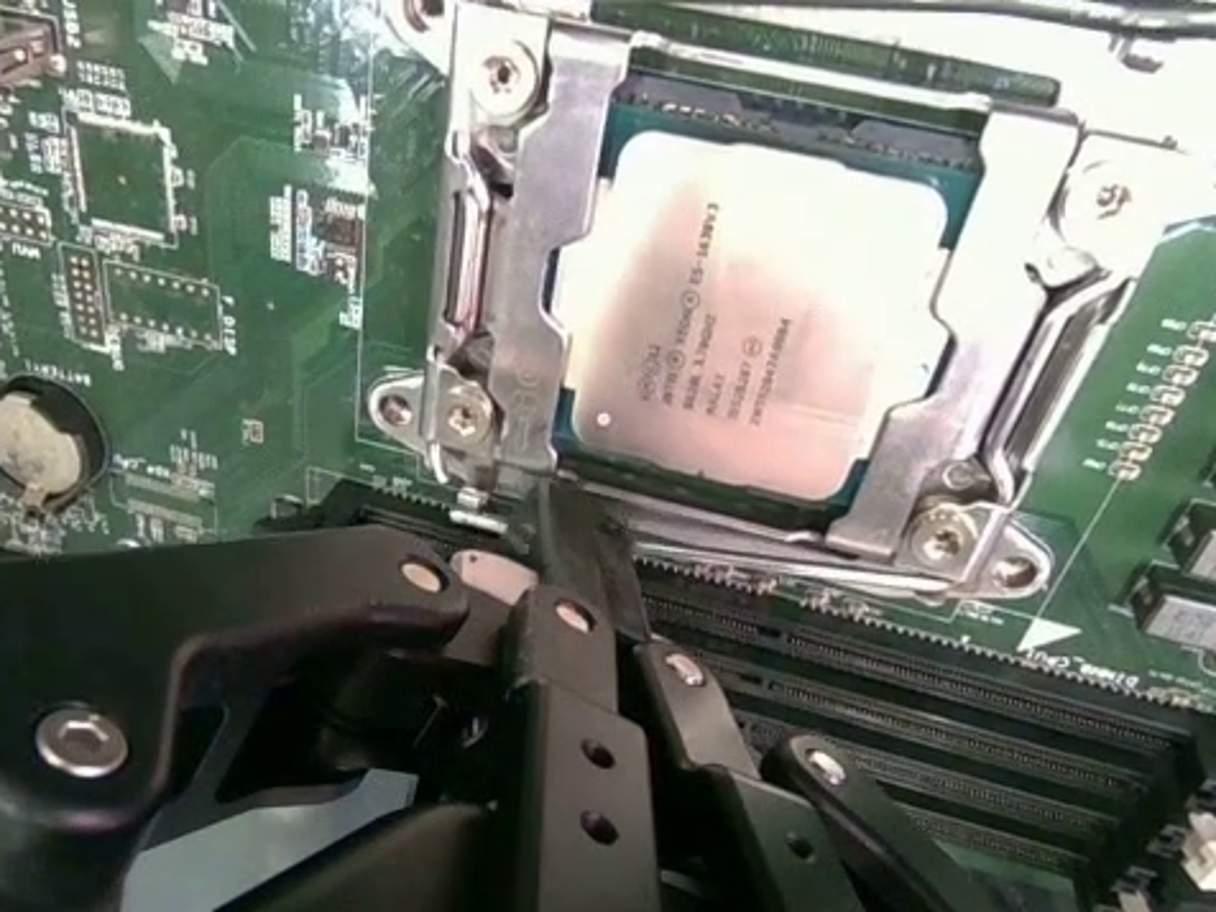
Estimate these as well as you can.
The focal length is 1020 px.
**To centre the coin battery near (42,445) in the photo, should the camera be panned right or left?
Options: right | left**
left

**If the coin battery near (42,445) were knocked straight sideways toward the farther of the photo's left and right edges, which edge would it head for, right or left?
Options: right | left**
right

